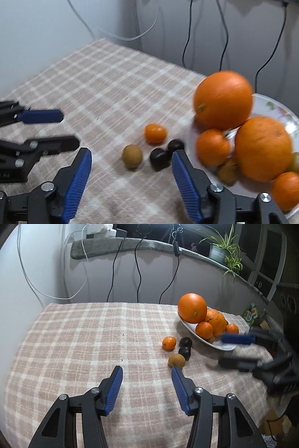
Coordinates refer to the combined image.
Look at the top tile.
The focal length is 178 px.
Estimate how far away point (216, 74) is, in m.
0.17
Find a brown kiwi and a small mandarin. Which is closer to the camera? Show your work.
Brown kiwi: at (132, 156), depth ≈ 18.6 cm
Small mandarin: at (155, 133), depth ≈ 21.3 cm
Compare the depths: 18.6 < 21.3
Closer: brown kiwi
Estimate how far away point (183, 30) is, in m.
0.47
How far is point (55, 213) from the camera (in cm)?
6.1
